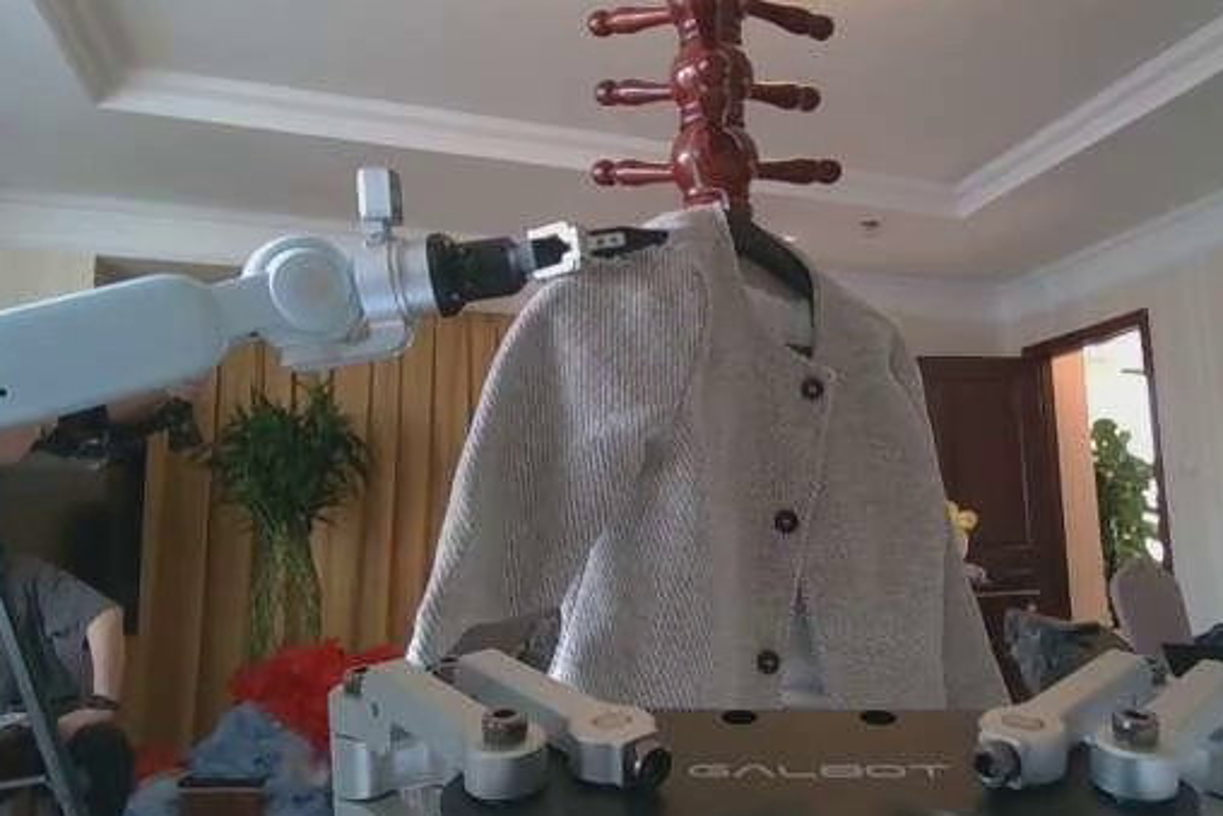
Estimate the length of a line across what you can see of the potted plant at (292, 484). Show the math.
Actual span ≈ 102.3 cm
Edge pixels: (274, 404), (322, 615)
Span in the image = sqrt((322 - 274)^2 + (615 - 404)^2) = 216 px
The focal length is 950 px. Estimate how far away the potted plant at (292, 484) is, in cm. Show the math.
Depth = focal length * actual span / span in the image = 950 * 102.3 / 216 = 449.9 cm
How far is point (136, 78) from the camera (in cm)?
318.9
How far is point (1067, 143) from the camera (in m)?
3.761
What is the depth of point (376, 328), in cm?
73.8
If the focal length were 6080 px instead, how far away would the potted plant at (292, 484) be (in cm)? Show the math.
Depth = focal length * actual span / span in the image = 6080 * 102.3 / 216 = 2879.6 cm
